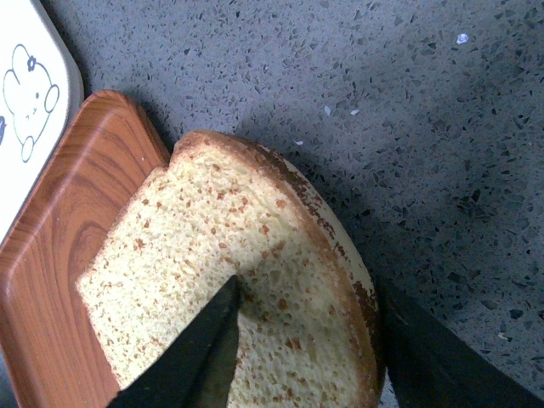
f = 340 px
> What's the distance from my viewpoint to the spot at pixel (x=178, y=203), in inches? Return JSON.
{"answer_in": 4.5}
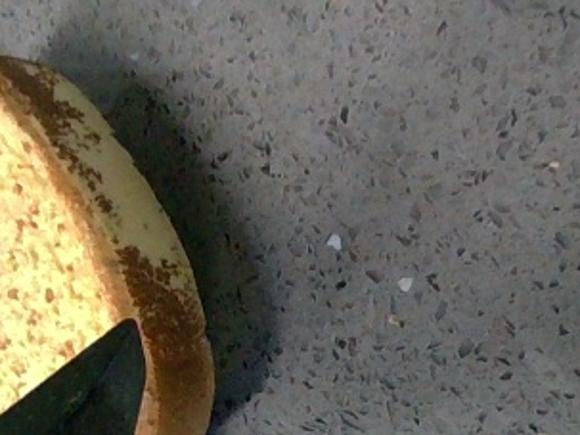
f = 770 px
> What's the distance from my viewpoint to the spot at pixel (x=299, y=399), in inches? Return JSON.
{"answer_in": 6.6}
